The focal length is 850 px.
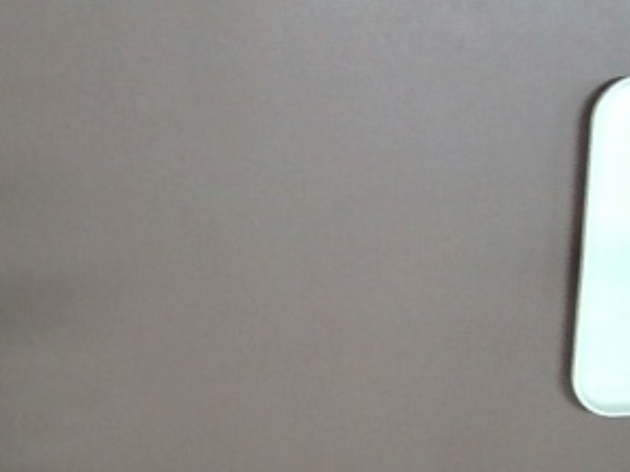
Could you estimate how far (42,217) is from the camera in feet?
1.885

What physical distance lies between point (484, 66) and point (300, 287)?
198 mm

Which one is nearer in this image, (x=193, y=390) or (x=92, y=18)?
(x=92, y=18)

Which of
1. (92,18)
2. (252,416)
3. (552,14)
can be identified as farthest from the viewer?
(252,416)

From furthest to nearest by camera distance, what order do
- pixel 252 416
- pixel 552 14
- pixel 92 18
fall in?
pixel 252 416 > pixel 552 14 > pixel 92 18

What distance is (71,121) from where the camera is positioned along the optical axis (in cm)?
56.1

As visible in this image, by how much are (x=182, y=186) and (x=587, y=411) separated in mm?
348

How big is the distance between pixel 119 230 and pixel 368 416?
232 millimetres

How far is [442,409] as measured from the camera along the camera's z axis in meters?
0.656

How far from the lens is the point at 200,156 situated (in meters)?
0.581

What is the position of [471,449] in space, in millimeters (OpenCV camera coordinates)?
(115, 160, 668)

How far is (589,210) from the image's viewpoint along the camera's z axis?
2.064ft

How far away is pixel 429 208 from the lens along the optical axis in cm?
61.4

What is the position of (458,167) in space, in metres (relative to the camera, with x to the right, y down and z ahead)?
(0.097, -0.048, 0.609)

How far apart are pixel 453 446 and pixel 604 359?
12.8cm

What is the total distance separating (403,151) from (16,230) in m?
0.276

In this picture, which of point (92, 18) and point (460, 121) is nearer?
point (92, 18)

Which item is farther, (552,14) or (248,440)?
(248,440)

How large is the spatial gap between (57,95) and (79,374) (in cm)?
20.5

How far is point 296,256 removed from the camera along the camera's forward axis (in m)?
0.609

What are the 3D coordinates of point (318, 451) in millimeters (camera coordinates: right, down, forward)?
(1, 162, 650)

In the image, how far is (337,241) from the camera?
61.0 centimetres

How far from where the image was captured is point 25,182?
0.567 m
